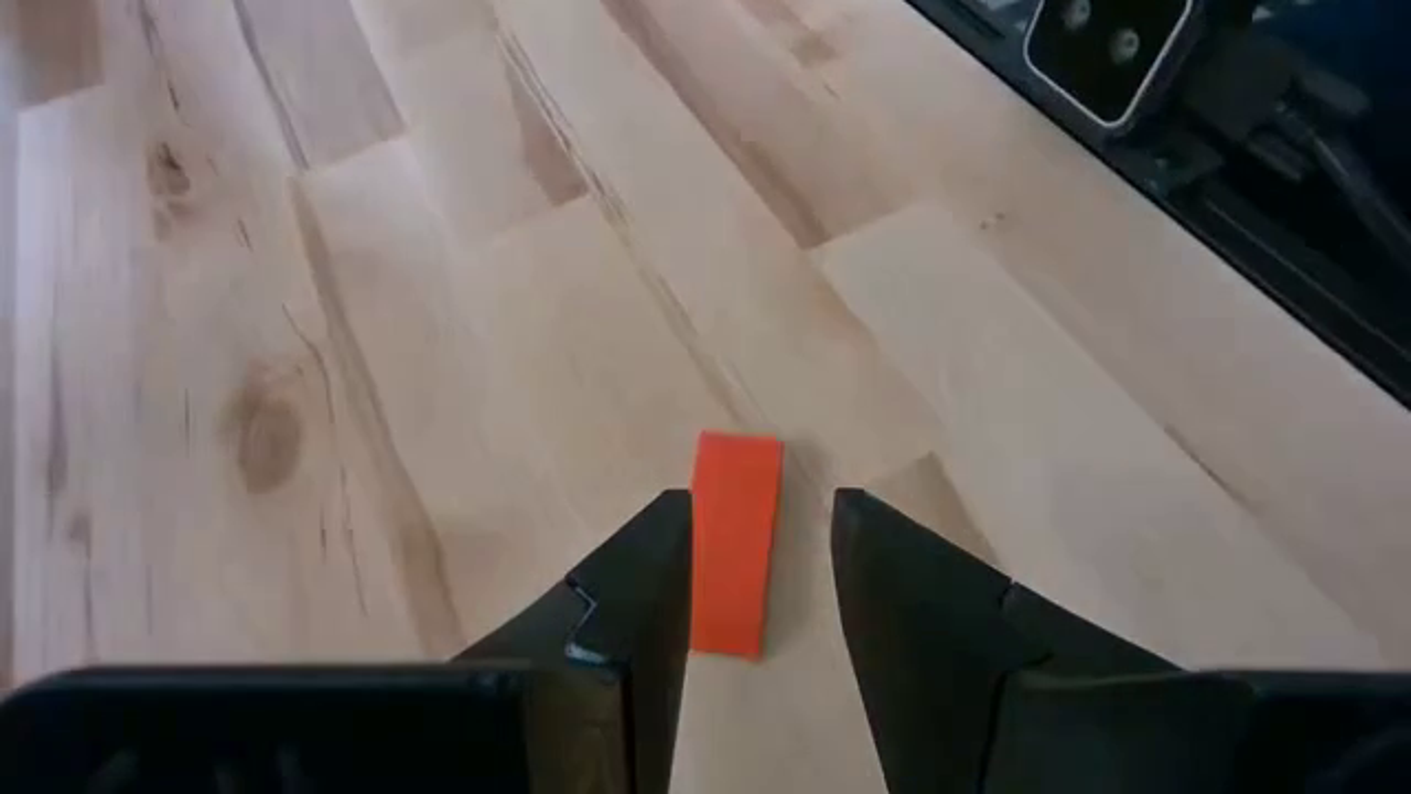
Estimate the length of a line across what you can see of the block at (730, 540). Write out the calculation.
True size: about 5.0 cm
Opposite edges: (719, 653), (741, 436)
Size in the image = sqrt((741 - 719)^2 + (653 - 436)^2) = 218 px
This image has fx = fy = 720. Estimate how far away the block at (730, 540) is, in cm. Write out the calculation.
Distance from the camera = focal length * true size / size in the image = 720 * 5.0 / 218 = 16.5 cm
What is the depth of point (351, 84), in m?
0.28
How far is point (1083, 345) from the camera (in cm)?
18.8
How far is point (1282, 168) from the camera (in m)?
0.18
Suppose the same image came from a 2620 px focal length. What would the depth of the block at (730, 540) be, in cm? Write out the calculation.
Distance from the camera = focal length * true size / size in the image = 2620 * 5.0 / 218 = 60.1 cm
